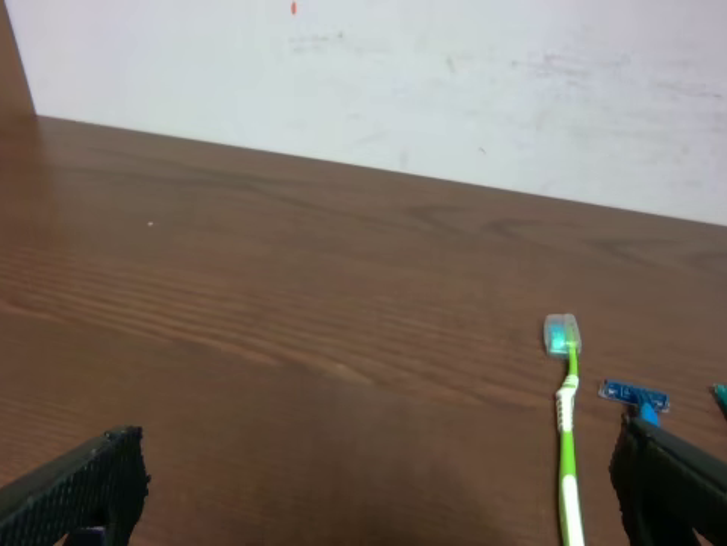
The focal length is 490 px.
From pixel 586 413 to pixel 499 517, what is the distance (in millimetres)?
104

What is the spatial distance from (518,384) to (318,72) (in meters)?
0.419

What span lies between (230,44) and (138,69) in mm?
131

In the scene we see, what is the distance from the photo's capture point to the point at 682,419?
31.6cm

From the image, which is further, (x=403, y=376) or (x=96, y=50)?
(x=96, y=50)

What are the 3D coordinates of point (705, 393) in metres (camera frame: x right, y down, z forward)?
(0.239, 0.085, 0.338)

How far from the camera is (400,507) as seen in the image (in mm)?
251

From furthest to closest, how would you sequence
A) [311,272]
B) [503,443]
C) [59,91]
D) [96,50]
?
[59,91], [96,50], [311,272], [503,443]

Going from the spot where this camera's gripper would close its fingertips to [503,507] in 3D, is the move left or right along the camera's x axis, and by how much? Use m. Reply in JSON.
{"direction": "right", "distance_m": 0.073}

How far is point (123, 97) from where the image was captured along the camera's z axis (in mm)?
634

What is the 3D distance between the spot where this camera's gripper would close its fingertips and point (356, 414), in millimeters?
210

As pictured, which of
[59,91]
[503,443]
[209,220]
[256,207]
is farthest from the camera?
[59,91]

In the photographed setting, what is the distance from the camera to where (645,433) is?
0.260 feet

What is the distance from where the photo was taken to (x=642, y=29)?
0.484m

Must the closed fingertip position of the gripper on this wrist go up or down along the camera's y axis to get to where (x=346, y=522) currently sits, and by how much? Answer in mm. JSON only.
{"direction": "down", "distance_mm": 89}

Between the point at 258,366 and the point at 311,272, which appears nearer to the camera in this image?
the point at 258,366

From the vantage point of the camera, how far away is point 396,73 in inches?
21.78

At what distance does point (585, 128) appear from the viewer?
0.545 m

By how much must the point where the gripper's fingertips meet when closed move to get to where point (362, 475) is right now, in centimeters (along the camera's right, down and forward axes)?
(-0.1, 7.5, 17.0)

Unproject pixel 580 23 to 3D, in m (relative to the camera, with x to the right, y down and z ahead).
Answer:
(0.220, -0.252, 0.491)

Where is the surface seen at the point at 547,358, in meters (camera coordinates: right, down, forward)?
(0.133, 0.062, 0.354)

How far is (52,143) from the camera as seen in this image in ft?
1.968

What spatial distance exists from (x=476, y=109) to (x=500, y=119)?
0.097 ft

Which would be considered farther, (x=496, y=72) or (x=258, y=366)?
(x=496, y=72)

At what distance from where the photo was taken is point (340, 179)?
0.580 metres

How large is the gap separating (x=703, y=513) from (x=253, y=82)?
615 millimetres

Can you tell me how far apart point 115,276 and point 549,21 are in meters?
0.476
